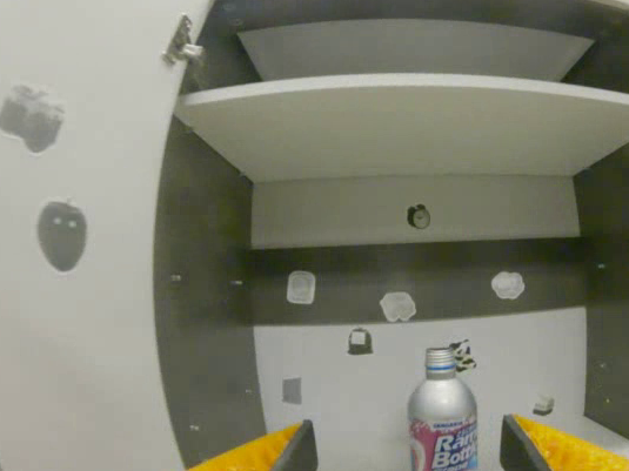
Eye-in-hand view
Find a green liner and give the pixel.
No green liner visible

Find the silver bottle. Give the pixel, then the depth in cm.
x=443, y=442, 24.5 cm

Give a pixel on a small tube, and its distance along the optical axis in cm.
Small tube not visible

